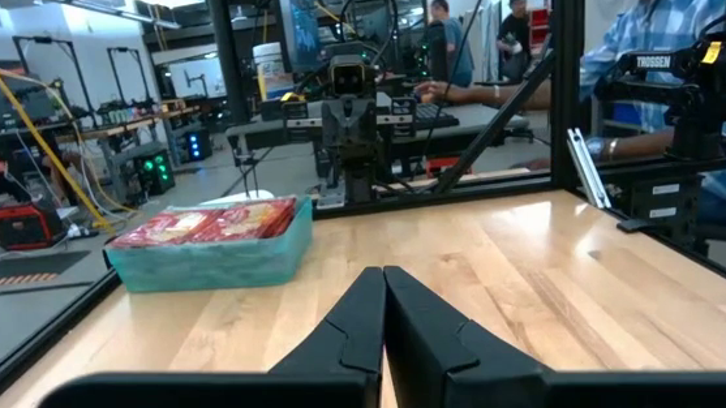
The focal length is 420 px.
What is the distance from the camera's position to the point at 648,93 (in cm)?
79.4

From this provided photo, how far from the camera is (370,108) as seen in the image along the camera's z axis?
56.5 centimetres

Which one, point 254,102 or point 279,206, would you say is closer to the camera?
point 279,206

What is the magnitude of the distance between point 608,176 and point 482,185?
0.21 metres

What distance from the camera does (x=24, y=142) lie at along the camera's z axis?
3465mm

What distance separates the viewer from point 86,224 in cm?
359.2

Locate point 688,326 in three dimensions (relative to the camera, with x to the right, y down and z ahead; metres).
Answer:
(0.282, 0.106, 0.369)

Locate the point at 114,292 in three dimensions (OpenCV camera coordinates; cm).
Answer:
(-34.7, 12.3, 56.9)

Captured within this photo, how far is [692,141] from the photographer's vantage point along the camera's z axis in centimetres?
75.1

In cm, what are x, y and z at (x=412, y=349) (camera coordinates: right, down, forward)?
(0.9, 2.7, 7.8)

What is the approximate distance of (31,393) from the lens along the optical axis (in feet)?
1.24

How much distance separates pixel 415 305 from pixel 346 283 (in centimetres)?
44.8

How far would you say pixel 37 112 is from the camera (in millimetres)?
3563

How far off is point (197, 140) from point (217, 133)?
0.31 meters

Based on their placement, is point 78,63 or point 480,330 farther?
point 78,63

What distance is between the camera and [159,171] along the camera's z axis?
4560 mm

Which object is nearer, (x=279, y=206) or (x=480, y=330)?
(x=480, y=330)

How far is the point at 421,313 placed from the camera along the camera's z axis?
7.8 cm

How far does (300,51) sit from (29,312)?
2.42m

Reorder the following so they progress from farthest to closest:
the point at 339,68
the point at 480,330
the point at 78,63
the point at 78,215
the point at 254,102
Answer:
the point at 78,63
the point at 78,215
the point at 254,102
the point at 339,68
the point at 480,330

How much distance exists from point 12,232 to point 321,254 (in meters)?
3.98

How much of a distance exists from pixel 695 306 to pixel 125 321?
0.60 metres

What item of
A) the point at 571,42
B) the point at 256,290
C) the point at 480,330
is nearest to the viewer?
the point at 480,330
